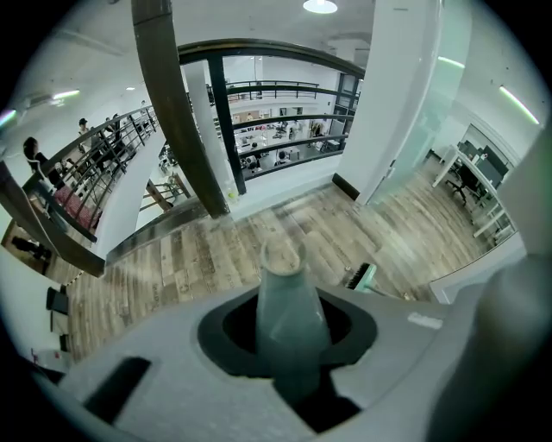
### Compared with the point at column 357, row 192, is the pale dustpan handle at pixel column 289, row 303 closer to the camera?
Yes.

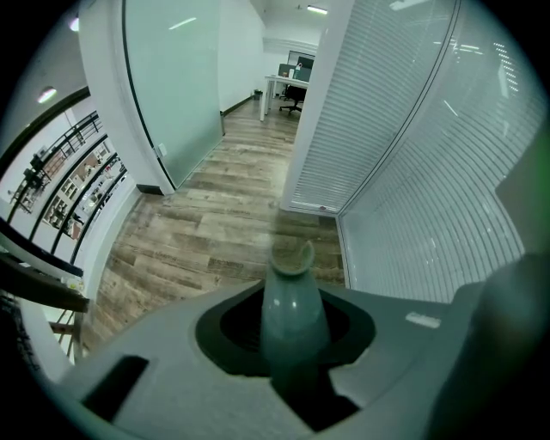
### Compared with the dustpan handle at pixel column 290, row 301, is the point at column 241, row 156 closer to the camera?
No.

